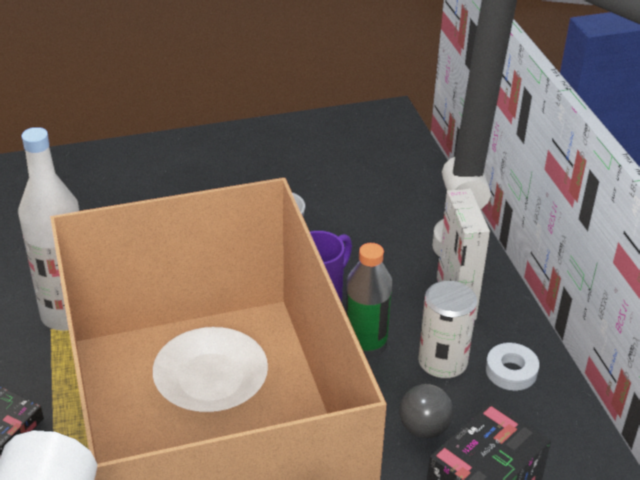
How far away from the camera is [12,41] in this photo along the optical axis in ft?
11.568

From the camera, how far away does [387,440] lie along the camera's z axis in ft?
4.436

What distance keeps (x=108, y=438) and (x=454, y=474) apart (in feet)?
1.439

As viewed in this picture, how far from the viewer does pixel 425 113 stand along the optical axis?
3.242m

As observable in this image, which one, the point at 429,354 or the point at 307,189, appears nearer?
the point at 429,354

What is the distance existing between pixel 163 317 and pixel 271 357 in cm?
16.3

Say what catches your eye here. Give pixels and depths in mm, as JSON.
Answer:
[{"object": "plate", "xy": [210, 369], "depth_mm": 1428}, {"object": "can", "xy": [447, 329], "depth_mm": 1370}]

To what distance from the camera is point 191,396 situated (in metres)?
1.392

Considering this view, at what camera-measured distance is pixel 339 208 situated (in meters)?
1.706

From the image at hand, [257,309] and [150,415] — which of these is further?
[257,309]

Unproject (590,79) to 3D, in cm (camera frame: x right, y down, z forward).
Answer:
(65.3, -38.7, 260.2)

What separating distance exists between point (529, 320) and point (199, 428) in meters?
0.491

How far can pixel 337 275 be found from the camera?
1491mm

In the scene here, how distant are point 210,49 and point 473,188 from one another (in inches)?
84.10

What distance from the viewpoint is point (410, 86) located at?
335.6 centimetres

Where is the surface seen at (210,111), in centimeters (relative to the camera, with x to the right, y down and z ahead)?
(-32.8, -38.5, 323.2)

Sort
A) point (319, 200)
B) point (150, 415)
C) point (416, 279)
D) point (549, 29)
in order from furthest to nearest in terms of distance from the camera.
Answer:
1. point (549, 29)
2. point (319, 200)
3. point (416, 279)
4. point (150, 415)

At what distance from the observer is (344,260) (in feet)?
5.120
